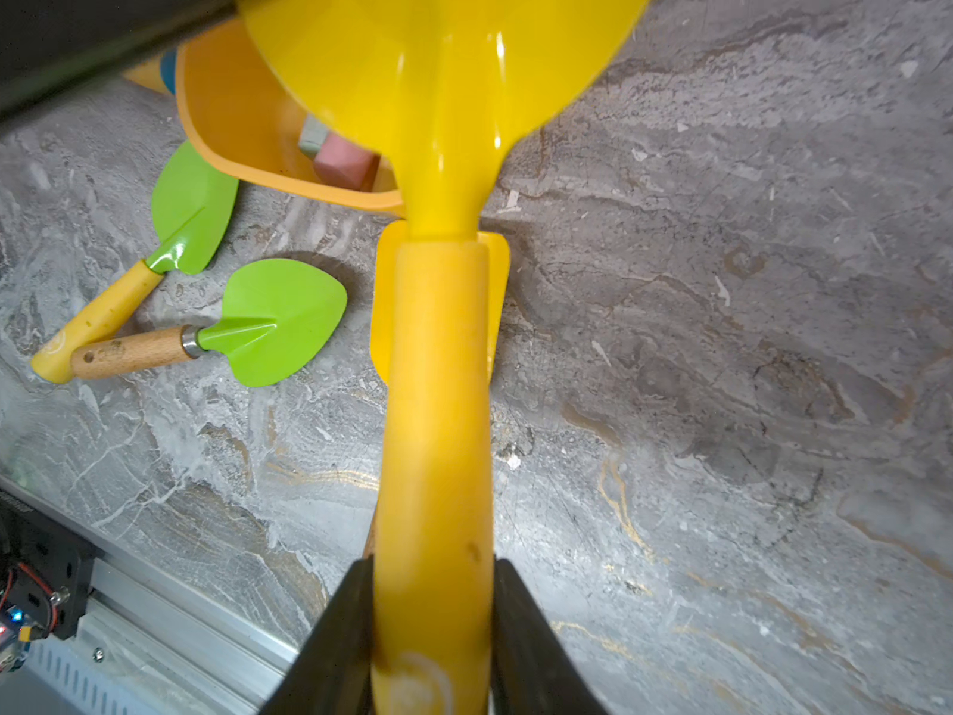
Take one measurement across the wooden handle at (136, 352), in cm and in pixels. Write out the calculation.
True size ≈ 7.7 cm
Edge pixels: (70, 366), (182, 343)
Size in the image = √((182 − 70)² + (366 − 343)²) = 114 px
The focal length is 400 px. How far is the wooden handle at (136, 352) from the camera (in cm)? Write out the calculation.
Distance from the camera = focal length × true size ÷ size in the image = 400 × 7.7 ÷ 114 = 27.0 cm
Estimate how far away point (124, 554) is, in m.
0.296
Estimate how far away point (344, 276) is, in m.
0.239
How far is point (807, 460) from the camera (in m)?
0.166
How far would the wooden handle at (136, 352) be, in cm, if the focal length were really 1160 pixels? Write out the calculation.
Distance from the camera = focal length × true size ÷ size in the image = 1160 × 7.7 ÷ 114 = 78.4 cm
